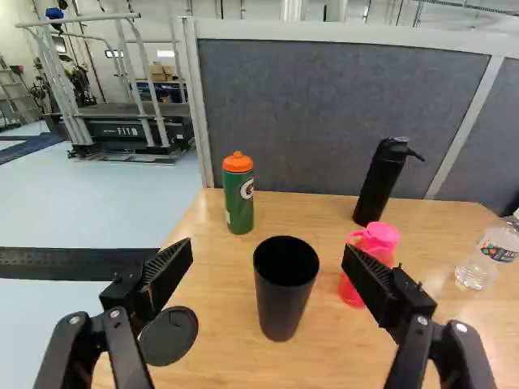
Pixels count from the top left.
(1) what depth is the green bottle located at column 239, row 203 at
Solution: 18.8 inches
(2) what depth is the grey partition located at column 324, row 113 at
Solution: 24.0 inches
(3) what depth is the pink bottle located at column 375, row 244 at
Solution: 11.7 inches
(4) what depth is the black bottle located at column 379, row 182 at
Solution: 20.1 inches
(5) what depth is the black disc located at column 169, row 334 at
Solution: 12.7 inches
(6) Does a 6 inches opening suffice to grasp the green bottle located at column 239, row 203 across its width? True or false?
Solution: true
